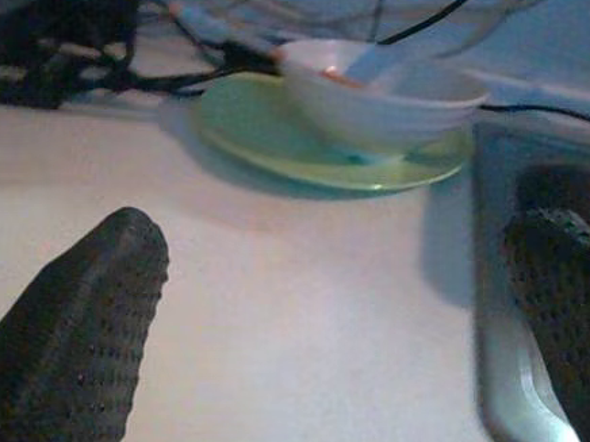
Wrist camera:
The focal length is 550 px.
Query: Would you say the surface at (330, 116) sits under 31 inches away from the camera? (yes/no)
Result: yes
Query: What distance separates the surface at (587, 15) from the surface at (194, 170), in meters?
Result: It's about 0.412 meters.
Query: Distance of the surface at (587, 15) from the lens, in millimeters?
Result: The depth is 514 millimeters.
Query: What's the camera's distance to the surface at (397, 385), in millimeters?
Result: Roughly 233 millimeters from the viewpoint.
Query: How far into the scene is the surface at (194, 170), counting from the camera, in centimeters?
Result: The depth is 36.9 centimeters.
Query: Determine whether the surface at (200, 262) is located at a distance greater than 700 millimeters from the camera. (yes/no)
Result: no
